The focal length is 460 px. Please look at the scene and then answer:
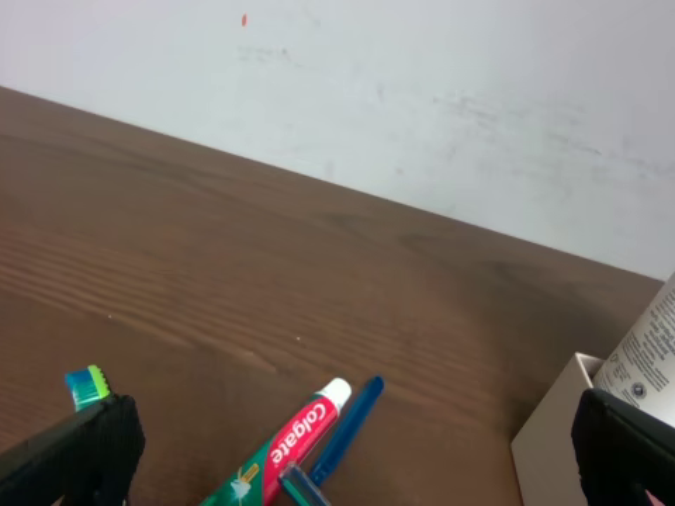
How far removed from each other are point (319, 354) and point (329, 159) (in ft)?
1.08

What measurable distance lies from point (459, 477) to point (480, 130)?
0.42 m

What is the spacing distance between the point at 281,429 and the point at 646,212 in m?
0.56

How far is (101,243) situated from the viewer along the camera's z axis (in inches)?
15.67

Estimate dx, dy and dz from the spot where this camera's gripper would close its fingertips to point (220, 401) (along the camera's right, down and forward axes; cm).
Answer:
(-7.6, 6.1, 19.8)

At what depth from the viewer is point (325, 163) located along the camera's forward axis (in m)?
0.61

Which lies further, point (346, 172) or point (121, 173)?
point (346, 172)

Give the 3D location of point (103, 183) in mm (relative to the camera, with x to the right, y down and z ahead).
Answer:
(-245, -73, 481)

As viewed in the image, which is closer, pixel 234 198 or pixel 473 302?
pixel 473 302

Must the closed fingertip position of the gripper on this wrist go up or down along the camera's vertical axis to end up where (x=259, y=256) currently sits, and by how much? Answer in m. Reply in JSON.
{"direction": "up", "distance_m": 0.031}

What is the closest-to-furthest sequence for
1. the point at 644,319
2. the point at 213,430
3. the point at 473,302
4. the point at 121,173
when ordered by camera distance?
the point at 644,319 → the point at 213,430 → the point at 473,302 → the point at 121,173

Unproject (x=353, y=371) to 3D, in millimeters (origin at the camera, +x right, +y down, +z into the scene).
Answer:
(12, 89, 343)

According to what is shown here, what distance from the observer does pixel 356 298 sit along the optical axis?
0.42 m

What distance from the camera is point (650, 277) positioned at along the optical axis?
625 mm

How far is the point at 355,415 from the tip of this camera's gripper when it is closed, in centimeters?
21.7

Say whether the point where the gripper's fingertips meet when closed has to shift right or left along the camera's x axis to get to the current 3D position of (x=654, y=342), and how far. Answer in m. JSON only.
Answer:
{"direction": "right", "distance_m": 0.156}

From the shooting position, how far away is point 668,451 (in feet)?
0.22

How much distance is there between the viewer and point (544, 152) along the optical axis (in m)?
0.56

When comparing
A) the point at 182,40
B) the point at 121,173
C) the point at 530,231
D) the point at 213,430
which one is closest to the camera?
the point at 213,430

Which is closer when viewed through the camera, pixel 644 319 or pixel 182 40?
pixel 644 319

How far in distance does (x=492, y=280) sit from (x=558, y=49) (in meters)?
0.27

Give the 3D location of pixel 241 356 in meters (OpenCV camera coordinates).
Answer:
(-0.069, 0.074, 0.329)

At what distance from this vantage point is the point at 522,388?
0.37 meters

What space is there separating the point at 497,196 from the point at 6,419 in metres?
0.55

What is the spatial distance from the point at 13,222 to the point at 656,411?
477 millimetres

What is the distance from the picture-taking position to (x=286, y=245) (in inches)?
18.41

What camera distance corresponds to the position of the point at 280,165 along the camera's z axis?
62.5 centimetres
